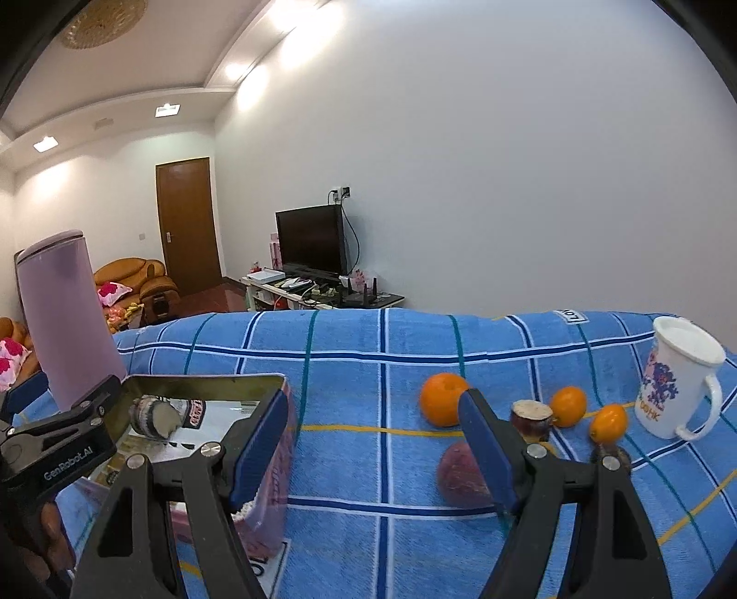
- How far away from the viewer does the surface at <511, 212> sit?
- around 40.9 in
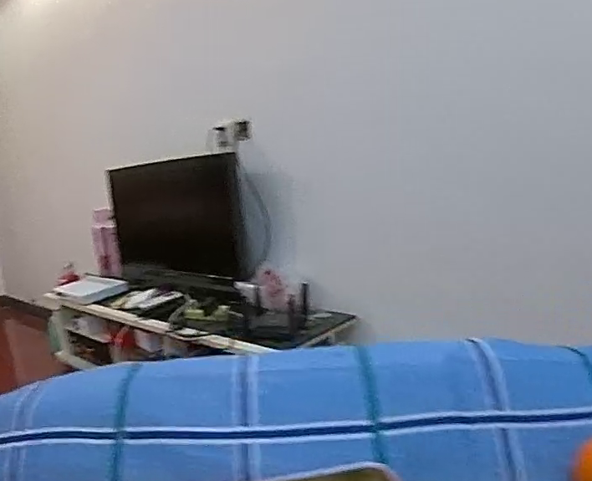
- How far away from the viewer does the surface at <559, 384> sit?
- around 11.6 in
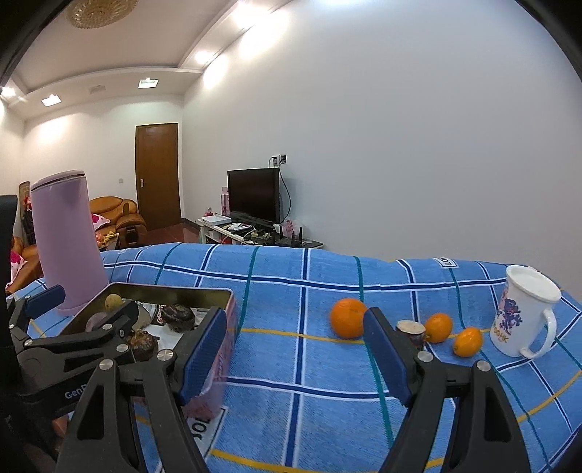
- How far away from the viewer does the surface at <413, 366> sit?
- around 2.6 in
